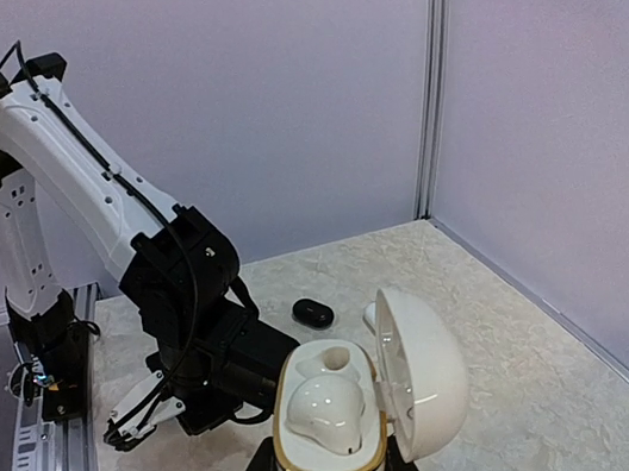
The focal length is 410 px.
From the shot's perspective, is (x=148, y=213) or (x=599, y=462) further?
(x=599, y=462)

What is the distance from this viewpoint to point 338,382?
0.076 metres

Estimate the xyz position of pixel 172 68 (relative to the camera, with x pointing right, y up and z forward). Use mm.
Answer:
(-231, 271, 595)

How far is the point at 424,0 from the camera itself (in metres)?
0.699

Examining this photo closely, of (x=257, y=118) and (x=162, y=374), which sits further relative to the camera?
(x=257, y=118)

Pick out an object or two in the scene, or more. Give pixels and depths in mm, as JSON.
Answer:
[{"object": "open charging case", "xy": [336, 448], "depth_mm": 68}]

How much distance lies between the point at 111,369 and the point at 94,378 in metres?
0.030

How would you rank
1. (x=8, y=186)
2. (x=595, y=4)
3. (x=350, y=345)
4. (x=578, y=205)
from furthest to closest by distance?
(x=578, y=205) → (x=595, y=4) → (x=8, y=186) → (x=350, y=345)

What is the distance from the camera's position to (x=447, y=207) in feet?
2.826

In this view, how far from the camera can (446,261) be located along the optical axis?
74.3 centimetres

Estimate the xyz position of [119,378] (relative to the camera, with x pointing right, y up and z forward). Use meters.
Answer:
(-0.280, -0.203, 0.511)

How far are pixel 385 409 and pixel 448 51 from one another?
809 millimetres

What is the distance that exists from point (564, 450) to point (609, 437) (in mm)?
76

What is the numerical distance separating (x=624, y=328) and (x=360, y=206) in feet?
1.899

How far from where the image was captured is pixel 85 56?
20.71 inches

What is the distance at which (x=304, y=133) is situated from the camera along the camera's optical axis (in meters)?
0.744

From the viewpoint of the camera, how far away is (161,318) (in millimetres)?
279

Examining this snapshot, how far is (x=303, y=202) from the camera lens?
31.98 inches
